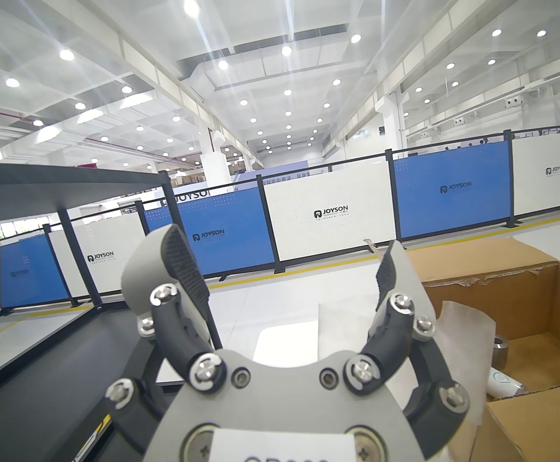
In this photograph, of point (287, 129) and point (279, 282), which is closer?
point (279, 282)

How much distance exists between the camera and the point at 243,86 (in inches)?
295.84

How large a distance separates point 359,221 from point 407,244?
0.69 meters

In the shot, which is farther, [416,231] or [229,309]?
[416,231]

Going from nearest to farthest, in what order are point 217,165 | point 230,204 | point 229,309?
point 229,309 < point 230,204 < point 217,165

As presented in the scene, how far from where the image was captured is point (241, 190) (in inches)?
95.07

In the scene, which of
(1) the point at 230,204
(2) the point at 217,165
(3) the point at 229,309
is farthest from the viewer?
(2) the point at 217,165

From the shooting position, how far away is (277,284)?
88.76 inches

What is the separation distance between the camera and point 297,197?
2407 millimetres

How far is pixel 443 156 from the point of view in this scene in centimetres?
229.4

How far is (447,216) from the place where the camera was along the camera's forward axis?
244.2 centimetres

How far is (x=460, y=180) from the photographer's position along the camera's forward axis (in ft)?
7.69

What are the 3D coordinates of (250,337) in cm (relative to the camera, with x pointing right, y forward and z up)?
(-25.3, 148.4, -76.2)

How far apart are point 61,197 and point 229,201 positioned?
2.04 metres

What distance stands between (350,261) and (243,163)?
856.8 centimetres

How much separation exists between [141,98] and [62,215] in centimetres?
829.2

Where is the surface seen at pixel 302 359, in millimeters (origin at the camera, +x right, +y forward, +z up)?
(40, 473, -295)

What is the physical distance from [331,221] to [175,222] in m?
2.07

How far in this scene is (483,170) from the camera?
231.8 cm

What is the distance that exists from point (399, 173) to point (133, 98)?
8.30 meters

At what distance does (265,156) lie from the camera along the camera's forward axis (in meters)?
9.73

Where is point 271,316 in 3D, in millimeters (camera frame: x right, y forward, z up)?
(-114, 1685, -689)

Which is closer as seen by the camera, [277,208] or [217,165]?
[277,208]
